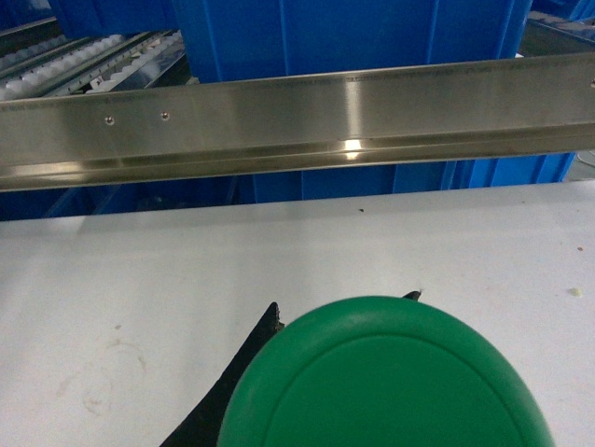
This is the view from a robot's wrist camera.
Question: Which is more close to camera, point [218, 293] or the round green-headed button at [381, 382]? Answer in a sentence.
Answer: That would be the round green-headed button at [381, 382].

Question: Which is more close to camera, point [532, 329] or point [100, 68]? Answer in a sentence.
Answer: That would be point [532, 329].

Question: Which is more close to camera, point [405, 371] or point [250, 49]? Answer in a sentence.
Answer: That would be point [405, 371].

